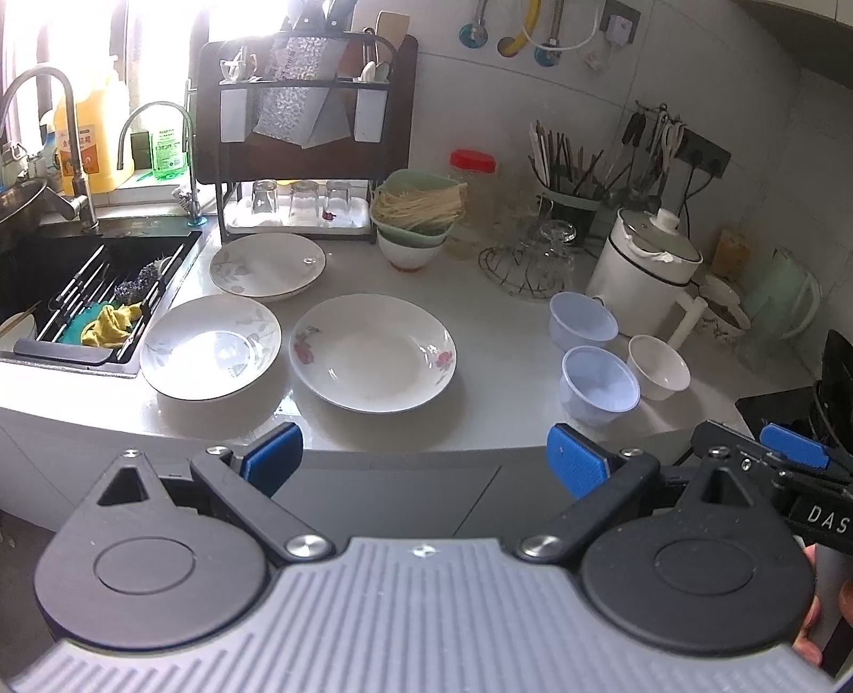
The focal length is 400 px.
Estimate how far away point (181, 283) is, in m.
0.555
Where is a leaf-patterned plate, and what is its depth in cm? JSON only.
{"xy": [210, 347], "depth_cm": 46.9}
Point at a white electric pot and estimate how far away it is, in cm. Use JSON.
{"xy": [648, 277], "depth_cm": 57.2}
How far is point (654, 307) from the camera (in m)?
0.601
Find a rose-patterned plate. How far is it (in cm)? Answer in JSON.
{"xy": [372, 351], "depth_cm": 51.5}
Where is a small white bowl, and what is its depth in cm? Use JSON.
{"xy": [658, 367], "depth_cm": 58.3}
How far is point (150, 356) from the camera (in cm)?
40.3
